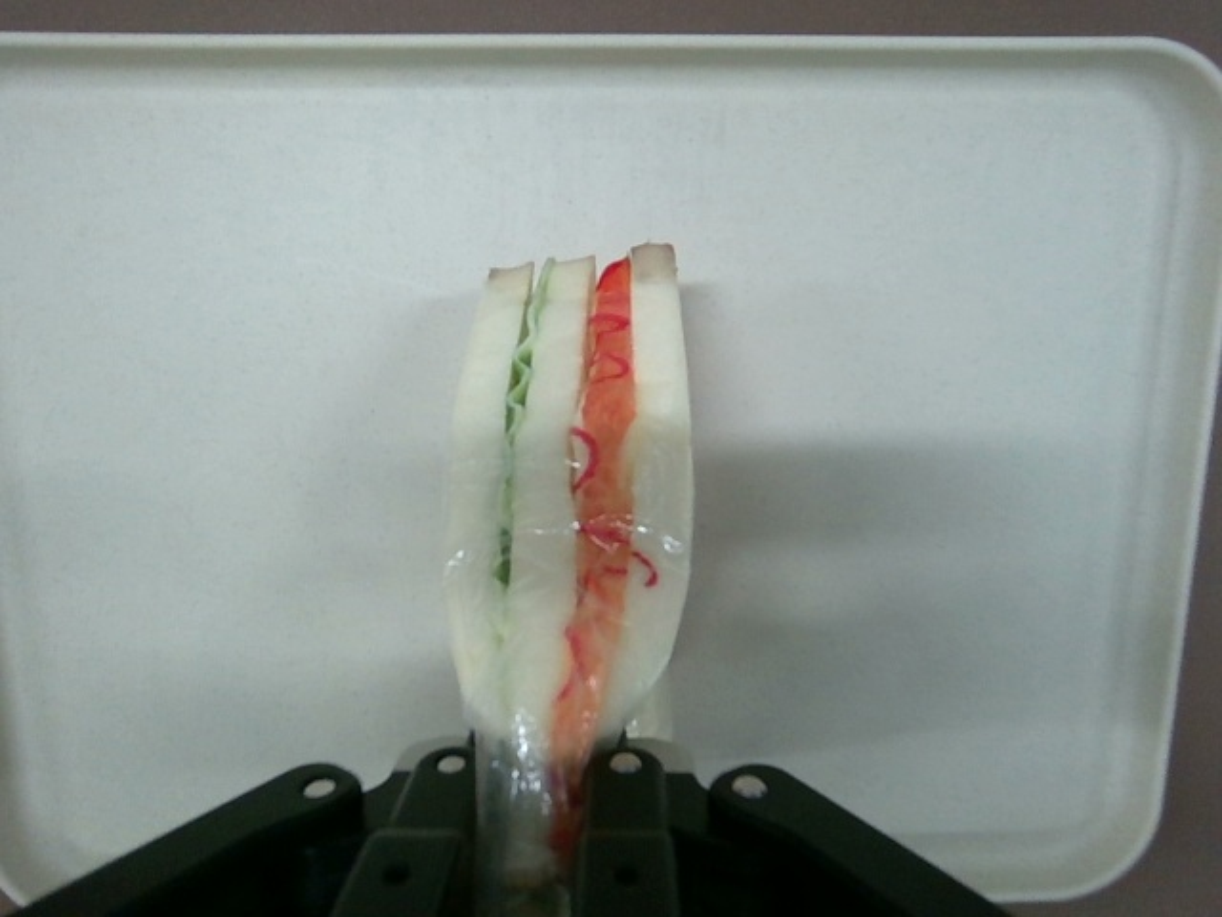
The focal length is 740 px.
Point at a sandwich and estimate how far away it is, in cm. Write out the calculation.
Pixel: (573, 554)
Opposite edges: (443, 574), (686, 586)
Size in the image = √((686 - 443)² + (586 - 574)²) = 243 px
True size ≈ 4.3 cm
Distance = focal length × true size / size in the image = 740 × 4.3 / 243 = 13.1 cm
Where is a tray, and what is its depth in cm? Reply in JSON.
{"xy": [230, 381], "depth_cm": 21.8}
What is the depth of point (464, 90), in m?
0.21
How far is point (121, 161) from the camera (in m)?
0.21
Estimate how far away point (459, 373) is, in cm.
21.9
